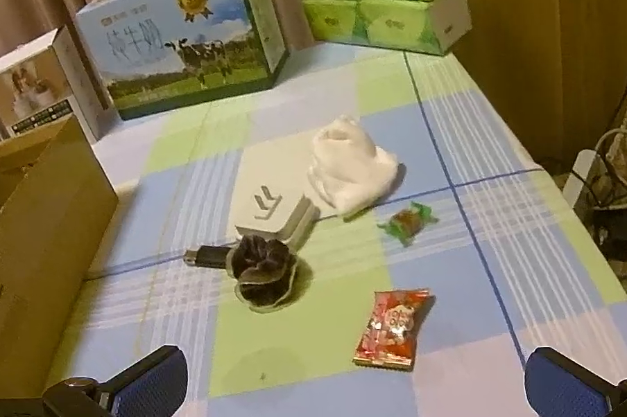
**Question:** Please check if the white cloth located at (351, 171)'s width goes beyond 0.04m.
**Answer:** Yep.

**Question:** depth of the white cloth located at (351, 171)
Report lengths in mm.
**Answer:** I'd estimate 487mm.

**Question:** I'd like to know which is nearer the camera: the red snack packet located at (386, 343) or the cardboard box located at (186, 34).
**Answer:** The red snack packet is closer.

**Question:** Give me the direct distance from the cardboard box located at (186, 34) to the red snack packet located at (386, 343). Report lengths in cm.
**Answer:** Around 55.6cm.

